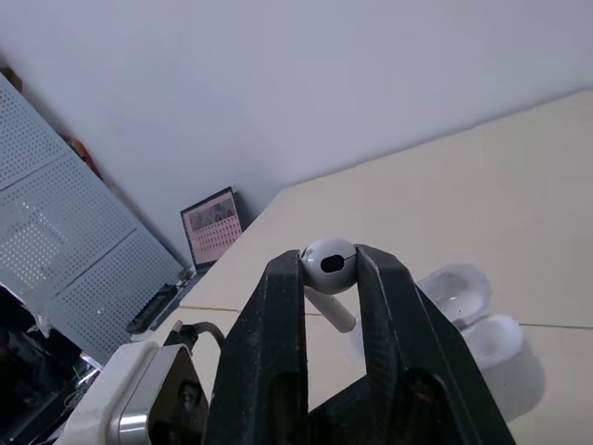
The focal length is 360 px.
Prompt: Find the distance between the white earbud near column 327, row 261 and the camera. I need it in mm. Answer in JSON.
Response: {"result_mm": 98}

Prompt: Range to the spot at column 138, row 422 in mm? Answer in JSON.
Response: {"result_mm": 108}

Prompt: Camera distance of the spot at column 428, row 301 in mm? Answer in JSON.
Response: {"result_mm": 74}

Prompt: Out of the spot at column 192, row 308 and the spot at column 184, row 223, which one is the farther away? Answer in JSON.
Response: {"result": "spot at column 184, row 223"}

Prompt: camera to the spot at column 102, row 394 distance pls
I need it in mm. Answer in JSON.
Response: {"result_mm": 116}

